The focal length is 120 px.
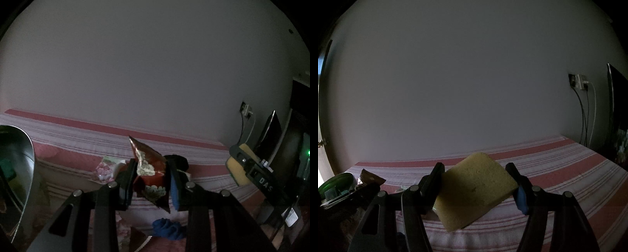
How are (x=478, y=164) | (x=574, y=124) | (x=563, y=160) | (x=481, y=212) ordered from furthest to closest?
(x=574, y=124) > (x=563, y=160) > (x=478, y=164) > (x=481, y=212)

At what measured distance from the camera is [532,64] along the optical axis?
36.0 centimetres

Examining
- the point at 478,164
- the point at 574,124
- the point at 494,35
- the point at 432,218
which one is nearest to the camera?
the point at 478,164

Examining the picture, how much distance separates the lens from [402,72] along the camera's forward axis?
356 mm

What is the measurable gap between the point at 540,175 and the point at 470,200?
236mm

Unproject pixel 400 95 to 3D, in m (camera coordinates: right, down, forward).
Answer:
(-0.281, -0.147, 0.381)

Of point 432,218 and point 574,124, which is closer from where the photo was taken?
point 432,218

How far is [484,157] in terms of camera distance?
104 millimetres

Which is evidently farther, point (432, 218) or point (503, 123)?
point (503, 123)

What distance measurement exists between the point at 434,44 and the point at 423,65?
91mm

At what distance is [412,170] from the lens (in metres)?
0.36

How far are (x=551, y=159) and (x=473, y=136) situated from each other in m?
0.28

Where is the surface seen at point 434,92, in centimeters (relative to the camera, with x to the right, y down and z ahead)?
(-13.4, -14.4, 38.4)

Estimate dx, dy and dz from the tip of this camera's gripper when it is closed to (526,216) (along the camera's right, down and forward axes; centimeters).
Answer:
(8.6, 10.0, 1.9)

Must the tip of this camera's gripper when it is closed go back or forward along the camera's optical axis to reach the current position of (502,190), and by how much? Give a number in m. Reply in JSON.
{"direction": "back", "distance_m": 0.049}

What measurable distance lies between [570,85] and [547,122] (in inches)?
9.32

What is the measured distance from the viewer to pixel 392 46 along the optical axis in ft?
1.04

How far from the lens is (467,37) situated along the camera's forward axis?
0.33 m

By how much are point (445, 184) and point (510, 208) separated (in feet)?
0.50

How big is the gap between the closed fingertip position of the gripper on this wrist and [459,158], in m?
0.29

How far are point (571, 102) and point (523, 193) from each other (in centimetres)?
57.4

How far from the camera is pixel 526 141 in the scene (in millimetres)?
449

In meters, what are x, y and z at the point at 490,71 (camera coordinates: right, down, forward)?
(0.057, -0.213, 0.368)

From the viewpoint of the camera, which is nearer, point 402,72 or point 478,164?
point 478,164

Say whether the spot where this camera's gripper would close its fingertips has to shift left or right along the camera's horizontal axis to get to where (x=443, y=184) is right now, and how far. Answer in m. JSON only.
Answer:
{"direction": "left", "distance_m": 0.027}

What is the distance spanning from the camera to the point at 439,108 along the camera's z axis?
15.77 inches

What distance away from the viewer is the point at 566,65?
0.36 metres
